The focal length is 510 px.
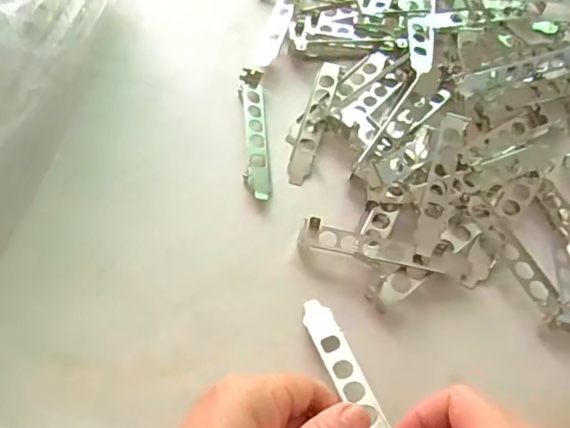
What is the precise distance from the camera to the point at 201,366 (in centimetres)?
32.5

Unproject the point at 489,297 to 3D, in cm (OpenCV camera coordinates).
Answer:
(14.1, 5.8, 35.2)

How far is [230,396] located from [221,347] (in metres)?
0.08

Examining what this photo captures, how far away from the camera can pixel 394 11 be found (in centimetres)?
46.8

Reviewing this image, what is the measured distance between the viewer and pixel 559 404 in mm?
324

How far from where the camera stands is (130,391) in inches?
12.44

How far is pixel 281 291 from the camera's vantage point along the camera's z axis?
352mm

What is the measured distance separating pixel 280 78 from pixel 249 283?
0.19 metres

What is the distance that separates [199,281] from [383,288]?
12.6 centimetres

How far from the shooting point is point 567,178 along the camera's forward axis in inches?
15.40

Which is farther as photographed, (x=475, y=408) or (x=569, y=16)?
(x=569, y=16)

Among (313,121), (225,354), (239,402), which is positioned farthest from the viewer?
(313,121)

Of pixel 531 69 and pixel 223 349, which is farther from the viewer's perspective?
pixel 531 69

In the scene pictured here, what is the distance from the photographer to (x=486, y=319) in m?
0.35

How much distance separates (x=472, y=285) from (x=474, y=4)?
0.27 metres

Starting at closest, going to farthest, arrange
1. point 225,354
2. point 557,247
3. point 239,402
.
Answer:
point 239,402
point 225,354
point 557,247

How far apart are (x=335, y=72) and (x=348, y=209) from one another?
126mm

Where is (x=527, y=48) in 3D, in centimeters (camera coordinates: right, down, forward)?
(20.9, -14.3, 44.0)

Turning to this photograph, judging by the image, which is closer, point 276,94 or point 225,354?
point 225,354

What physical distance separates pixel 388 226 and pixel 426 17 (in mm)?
218

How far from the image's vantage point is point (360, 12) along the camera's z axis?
1.527 feet

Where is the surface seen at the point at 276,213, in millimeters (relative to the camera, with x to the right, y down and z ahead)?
(-6, 0, 383)

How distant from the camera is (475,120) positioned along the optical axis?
0.42 metres
